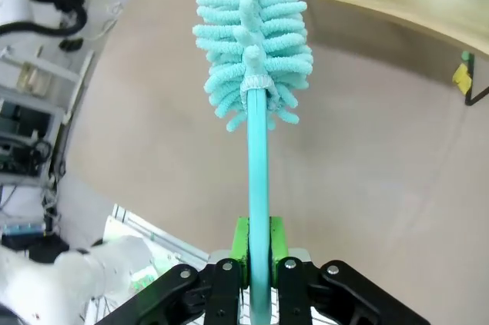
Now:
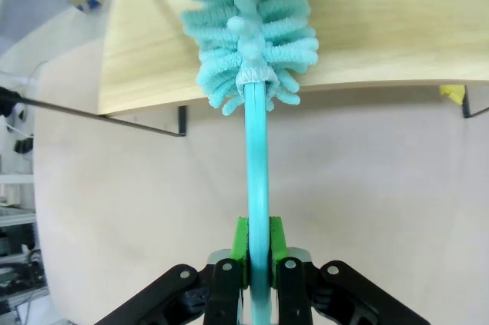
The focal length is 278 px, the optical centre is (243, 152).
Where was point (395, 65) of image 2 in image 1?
[420, 18]
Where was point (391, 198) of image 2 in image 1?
[397, 136]
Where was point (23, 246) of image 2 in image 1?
[34, 131]
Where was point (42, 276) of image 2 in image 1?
[39, 167]
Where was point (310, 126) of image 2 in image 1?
[354, 65]
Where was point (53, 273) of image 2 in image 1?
[84, 128]
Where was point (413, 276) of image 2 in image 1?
[398, 208]
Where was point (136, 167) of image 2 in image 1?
hidden
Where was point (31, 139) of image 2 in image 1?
[79, 42]
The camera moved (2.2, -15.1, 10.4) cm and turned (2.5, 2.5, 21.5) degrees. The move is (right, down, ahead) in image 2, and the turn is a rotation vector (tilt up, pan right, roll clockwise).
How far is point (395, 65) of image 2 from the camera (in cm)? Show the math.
Match in image 1: (420, 18)
Lens distortion: too large to triangulate
Depth by eye ≈ 16.8 cm
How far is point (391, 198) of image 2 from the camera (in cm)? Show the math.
Match in image 1: (397, 136)
Lens distortion: too large to triangulate
Depth by eye ≈ 30.8 cm
